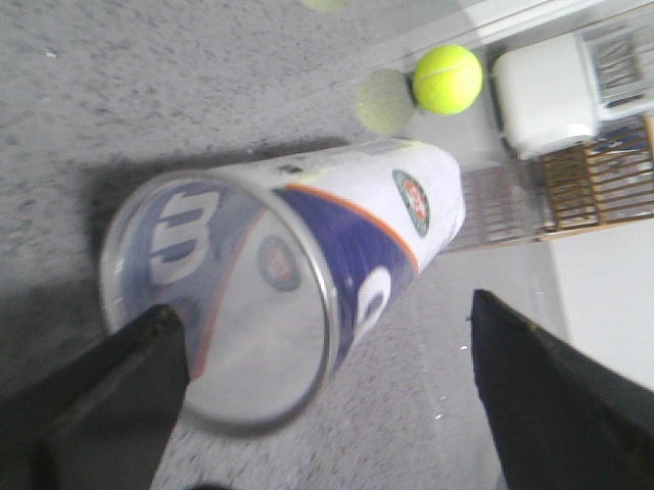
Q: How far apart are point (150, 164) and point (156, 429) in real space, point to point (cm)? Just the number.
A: 10
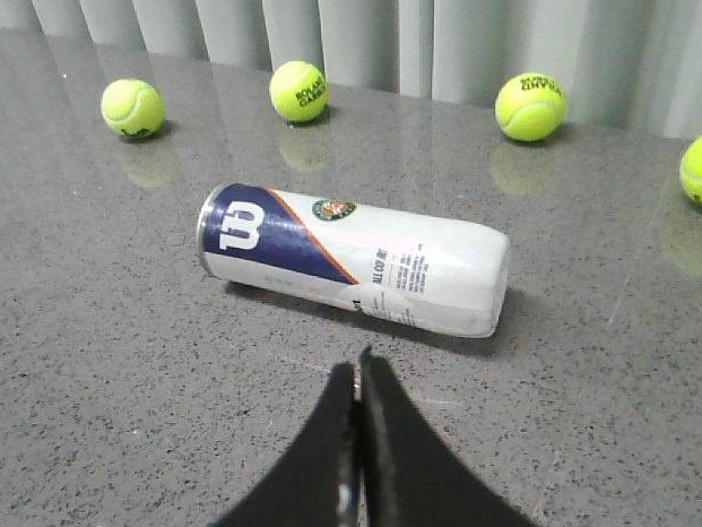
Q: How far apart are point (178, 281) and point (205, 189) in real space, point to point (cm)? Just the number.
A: 15
